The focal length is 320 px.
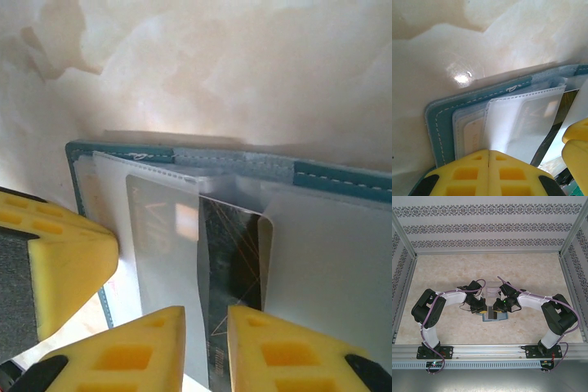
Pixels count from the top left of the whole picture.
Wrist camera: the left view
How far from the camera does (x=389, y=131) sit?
0.071 meters

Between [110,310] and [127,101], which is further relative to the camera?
[110,310]

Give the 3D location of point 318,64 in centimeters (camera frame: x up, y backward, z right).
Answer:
(3.1, -7.5, 2.9)

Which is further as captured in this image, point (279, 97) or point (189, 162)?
point (189, 162)

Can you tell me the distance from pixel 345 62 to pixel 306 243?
45 millimetres

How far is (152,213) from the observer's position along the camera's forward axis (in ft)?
0.378

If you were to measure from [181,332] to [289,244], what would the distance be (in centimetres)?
3.7

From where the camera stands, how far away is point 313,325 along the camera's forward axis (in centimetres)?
9.1

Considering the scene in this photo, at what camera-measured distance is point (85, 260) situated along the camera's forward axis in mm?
114

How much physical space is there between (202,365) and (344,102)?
11.1 cm

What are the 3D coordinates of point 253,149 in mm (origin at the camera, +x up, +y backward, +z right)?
(13, -92, 17)

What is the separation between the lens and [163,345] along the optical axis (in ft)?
0.221

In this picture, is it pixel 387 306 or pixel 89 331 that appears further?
pixel 89 331

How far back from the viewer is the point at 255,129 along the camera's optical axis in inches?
3.52

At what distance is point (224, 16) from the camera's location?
3.26 inches

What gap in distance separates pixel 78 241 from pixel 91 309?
3.63 inches

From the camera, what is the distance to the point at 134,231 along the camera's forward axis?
0.409 feet
